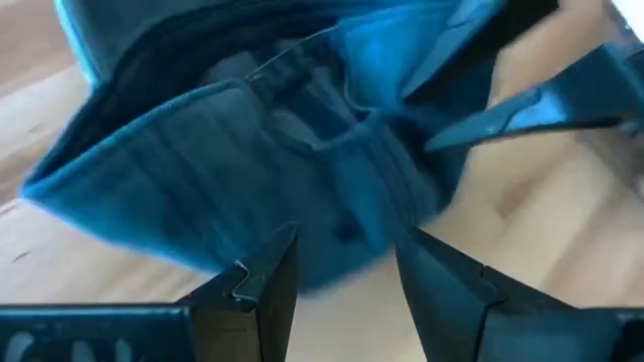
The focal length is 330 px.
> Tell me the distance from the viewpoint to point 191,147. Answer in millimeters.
The camera is 132 mm from point 191,147.
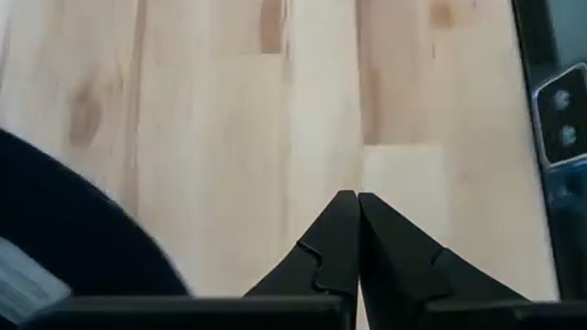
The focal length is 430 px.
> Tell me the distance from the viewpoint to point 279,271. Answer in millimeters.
The camera is 67 mm from point 279,271.
